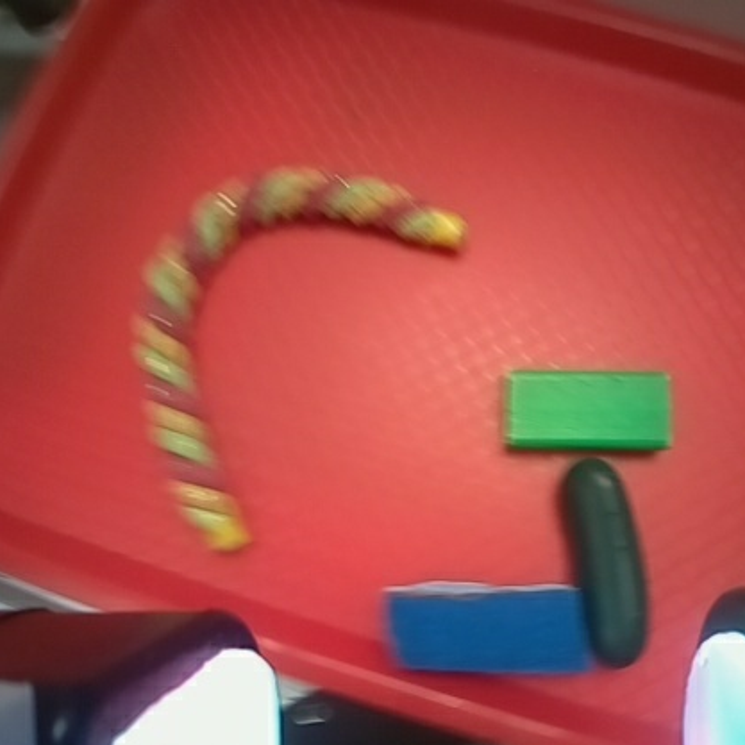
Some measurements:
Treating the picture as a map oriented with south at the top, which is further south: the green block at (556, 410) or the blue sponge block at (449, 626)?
the green block

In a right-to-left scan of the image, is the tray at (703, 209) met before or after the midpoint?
before

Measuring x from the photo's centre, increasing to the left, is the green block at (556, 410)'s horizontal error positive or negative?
negative

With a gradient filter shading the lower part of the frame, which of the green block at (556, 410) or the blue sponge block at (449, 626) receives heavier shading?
the blue sponge block

